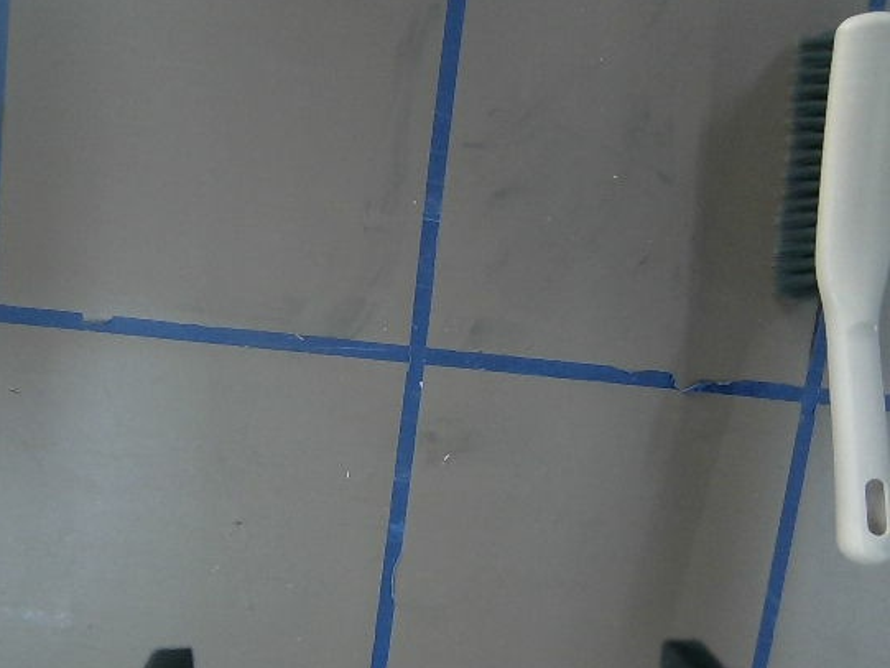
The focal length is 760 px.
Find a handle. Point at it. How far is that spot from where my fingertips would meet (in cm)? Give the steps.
Where the fingertips would meet: pixel (423, 662), depth ≈ 16.0 cm
Handle: pixel (854, 361), depth ≈ 38.8 cm
Forward = object depth − fingertip depth = 38.8 − 16.0 = 22.8 cm
Right of the fingertips ≈ 23.7 cm
Down from the fingertips ≈ -7.1 cm
Distance = √(forward² + right² + down²) = √(22.8² + 23.7² + (-7.1)²) = 33.6 cm
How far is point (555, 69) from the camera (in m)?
0.421
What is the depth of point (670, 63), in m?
0.423
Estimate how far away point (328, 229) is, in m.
0.427
